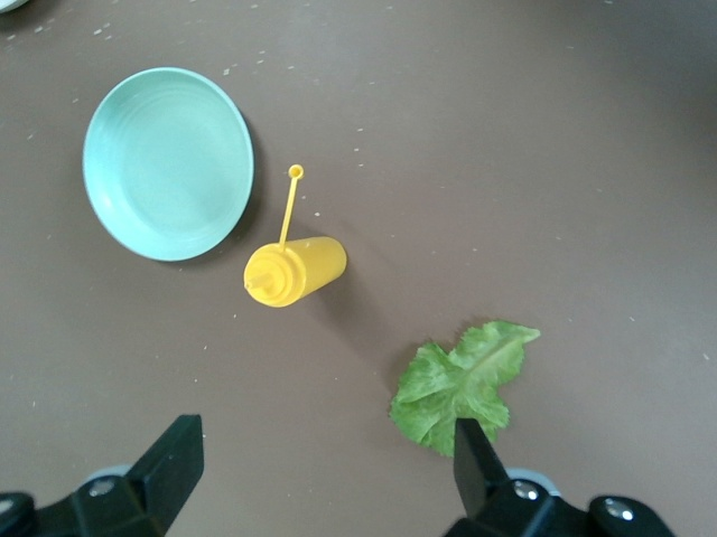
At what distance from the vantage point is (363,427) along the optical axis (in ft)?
1.548

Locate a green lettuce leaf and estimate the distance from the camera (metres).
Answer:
(462,382), 0.433 metres

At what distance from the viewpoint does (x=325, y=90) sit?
0.438 m

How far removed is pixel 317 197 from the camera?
1.482 ft

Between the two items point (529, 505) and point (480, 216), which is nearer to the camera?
point (529, 505)

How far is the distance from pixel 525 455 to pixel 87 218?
0.556 meters

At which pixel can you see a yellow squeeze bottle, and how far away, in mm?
(294, 271), 314 mm

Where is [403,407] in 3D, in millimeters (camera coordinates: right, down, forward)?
(44, 143, 451)

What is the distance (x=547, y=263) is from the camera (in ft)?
1.367

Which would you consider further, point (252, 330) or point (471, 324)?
point (252, 330)

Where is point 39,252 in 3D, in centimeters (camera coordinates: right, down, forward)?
(-39.3, -2.2, 52.5)

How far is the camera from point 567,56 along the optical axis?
39.3 cm

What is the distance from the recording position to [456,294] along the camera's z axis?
43.7cm

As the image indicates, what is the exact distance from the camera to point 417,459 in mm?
465

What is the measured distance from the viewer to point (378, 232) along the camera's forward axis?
0.444 metres

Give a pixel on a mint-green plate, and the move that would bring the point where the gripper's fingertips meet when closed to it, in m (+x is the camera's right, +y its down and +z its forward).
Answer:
[169, 163], offset (-0.199, -0.177, 0.309)

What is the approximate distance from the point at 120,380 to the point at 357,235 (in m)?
0.344

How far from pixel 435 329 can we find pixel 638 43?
1.049 feet

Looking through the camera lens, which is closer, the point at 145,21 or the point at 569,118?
the point at 569,118

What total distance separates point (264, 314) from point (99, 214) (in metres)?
0.214
